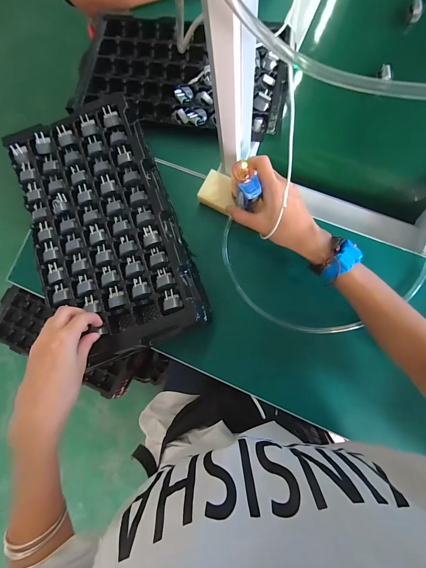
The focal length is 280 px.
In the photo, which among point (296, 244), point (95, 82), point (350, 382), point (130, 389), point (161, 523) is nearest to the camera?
point (161, 523)

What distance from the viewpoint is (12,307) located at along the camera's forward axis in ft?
2.270

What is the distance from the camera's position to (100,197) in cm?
39.9

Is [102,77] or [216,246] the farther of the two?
[102,77]

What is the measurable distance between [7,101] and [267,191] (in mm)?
1908

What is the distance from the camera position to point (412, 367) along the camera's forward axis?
34.3cm

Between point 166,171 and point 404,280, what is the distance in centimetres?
42.4

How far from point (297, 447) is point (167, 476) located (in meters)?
0.134

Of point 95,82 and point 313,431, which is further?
point 95,82

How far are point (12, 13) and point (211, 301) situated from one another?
207.5cm

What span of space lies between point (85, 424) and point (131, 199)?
1175mm

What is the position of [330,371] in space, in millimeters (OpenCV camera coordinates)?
(177, 132, 416)

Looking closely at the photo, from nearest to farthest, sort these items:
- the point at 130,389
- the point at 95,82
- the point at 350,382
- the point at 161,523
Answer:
the point at 161,523
the point at 350,382
the point at 95,82
the point at 130,389

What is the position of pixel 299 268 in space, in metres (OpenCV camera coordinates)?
(0.134, -0.023, 0.426)

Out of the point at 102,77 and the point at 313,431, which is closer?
the point at 313,431

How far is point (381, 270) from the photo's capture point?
0.439 m

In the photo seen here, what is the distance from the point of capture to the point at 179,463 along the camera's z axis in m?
0.277

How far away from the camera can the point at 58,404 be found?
11.12 inches

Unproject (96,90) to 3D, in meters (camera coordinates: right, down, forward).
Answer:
(-0.207, -0.343, 0.491)

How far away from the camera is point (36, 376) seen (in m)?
0.282

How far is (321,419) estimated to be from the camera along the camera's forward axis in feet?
1.338

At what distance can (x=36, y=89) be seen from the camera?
1537mm

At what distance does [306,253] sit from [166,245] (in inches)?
7.29
